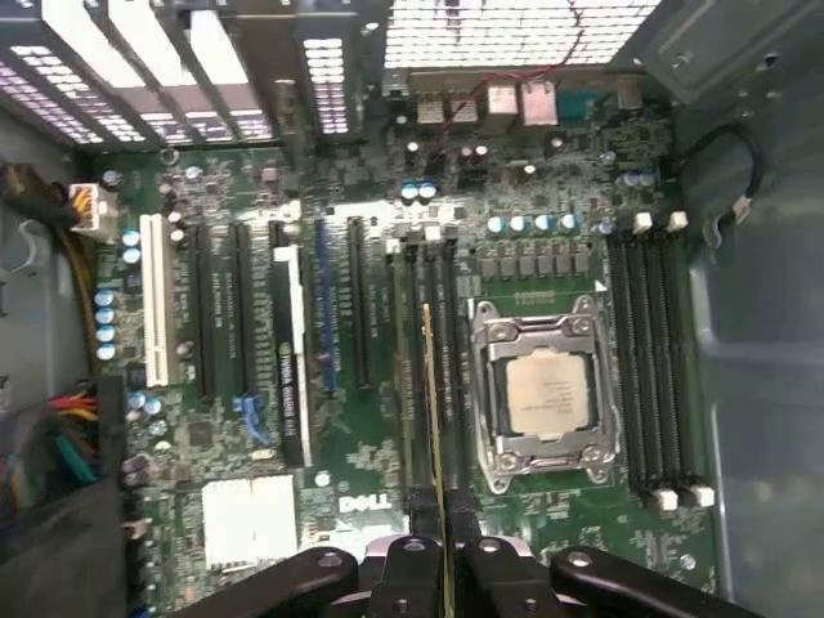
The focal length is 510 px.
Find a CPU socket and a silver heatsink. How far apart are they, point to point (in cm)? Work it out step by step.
CPU socket: pixel (547, 392), depth ≈ 27.1 cm
Silver heatsink: pixel (250, 515), depth ≈ 25.3 cm
Offset across the image ≈ 16.4 cm
Depth offset = 27.1 − 25.3 = 1.8 cm
Distance = √(offset across the image² + depth offset²) = √(16.4² + 1.8²) = 16.5 cm
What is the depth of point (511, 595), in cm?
9.4
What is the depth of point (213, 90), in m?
0.215
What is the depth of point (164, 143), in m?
0.263
